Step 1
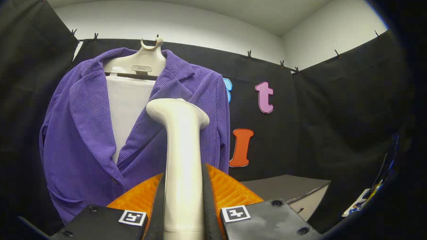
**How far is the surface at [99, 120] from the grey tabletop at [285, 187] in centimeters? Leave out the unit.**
75

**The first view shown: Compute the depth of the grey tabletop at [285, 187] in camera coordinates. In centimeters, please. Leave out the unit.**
59

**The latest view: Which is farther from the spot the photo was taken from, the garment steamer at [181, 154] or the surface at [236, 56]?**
surface at [236, 56]

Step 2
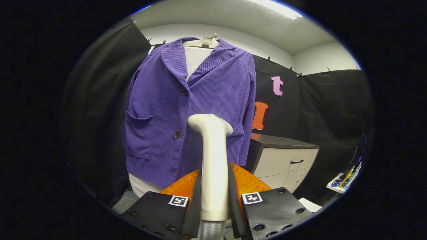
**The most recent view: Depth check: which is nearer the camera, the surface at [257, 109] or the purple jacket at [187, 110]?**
purple jacket at [187, 110]

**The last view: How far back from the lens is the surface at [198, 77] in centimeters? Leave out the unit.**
30

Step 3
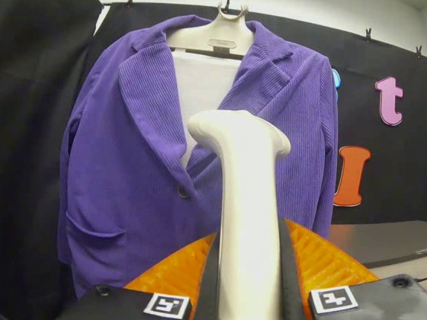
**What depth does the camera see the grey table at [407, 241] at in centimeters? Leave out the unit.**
47

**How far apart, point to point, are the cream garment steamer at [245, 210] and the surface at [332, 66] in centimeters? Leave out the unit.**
119

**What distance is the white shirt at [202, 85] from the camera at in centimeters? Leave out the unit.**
37

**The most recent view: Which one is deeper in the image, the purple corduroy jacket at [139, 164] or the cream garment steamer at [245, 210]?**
purple corduroy jacket

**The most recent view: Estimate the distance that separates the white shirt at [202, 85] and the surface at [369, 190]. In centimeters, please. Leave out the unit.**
101

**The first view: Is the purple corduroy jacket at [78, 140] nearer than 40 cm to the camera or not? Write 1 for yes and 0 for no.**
1

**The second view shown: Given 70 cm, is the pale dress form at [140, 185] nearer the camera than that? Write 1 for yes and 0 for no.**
1

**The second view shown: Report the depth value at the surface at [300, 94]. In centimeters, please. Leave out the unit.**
112

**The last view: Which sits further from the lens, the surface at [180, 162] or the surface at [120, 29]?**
surface at [120, 29]

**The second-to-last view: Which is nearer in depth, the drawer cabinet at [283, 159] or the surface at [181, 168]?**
surface at [181, 168]

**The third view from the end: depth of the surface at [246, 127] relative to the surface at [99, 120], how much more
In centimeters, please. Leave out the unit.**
87

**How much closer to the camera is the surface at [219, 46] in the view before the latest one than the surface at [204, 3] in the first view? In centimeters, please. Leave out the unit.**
148

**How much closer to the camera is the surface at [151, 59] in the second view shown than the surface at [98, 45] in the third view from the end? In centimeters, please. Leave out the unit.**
59

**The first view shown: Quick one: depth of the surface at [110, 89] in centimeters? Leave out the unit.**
27

